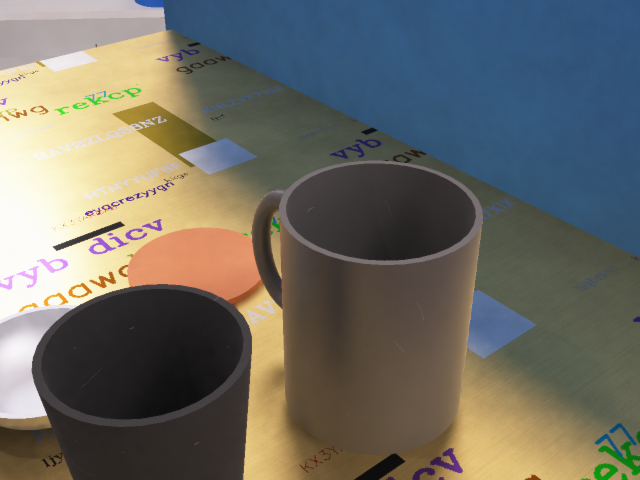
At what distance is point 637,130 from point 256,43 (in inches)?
15.41

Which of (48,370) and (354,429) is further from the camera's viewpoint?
(354,429)

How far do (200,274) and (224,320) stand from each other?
0.204 meters

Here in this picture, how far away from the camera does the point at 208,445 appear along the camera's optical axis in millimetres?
265

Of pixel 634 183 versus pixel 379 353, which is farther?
pixel 634 183

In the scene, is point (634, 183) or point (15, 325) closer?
point (15, 325)

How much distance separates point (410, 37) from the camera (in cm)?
60.9

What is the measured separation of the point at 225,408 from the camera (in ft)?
0.863

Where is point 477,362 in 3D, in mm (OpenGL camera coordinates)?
(83, -65, -437)

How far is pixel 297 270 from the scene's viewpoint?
34.9cm

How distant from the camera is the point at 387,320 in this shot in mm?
340

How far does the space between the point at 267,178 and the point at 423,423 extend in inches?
10.84

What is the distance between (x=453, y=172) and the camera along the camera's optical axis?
2.014ft

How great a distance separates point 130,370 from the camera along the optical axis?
31.6 cm

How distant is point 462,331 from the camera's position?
36.9cm

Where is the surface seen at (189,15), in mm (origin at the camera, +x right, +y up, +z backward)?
(-134, 230, -846)

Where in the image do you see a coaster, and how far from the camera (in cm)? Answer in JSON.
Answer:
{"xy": [199, 262], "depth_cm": 50.8}

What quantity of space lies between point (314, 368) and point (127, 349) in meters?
0.091
